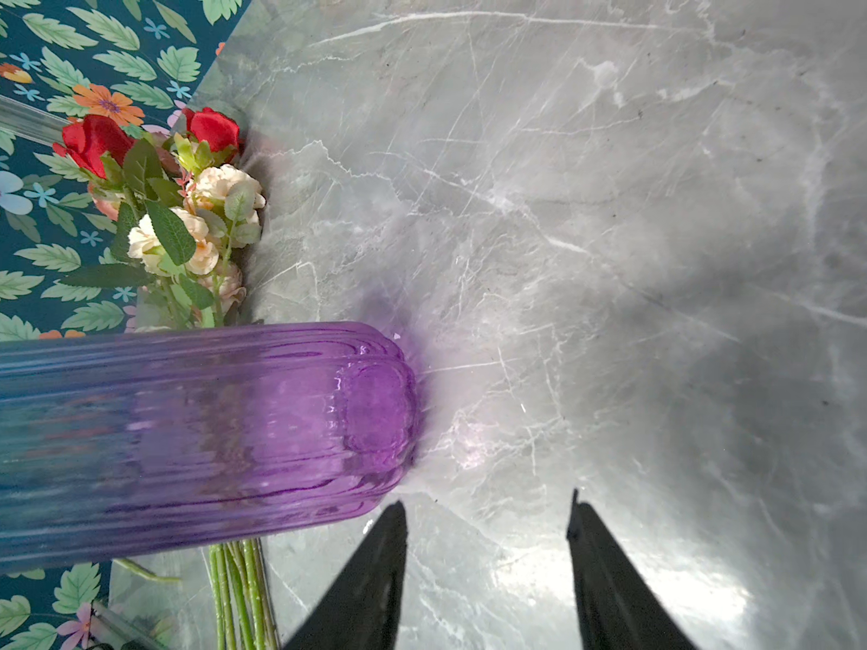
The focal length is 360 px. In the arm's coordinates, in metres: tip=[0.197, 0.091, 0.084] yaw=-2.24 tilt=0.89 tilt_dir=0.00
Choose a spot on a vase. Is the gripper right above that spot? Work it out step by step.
Vase: at (137, 443)
Where the gripper would land: (590, 470)
Offset right in the image ~ -0.146 m
Offset up in the image ~ 0.012 m
Image right, in the arm's axes = (cos(yaw), sin(yaw)) = (cos(-2.24), sin(-2.24)) = (-0.620, -0.784)
Image up, in the arm's axes = (-sin(yaw), cos(yaw)) = (0.784, -0.620)
Move = offset right * image right + offset up * image up = -0.146 * (-0.620, -0.784) + 0.012 * (0.784, -0.620) = (0.100, 0.107) m
New position = tip + move = (0.197, 0.091) + (0.100, 0.107) = (0.297, 0.198) m
Distance to move = sqrt(0.100**2 + 0.107**2) = 0.146 m
Lined up (within 0.02 m)? 0.146 >= 0.02, so no
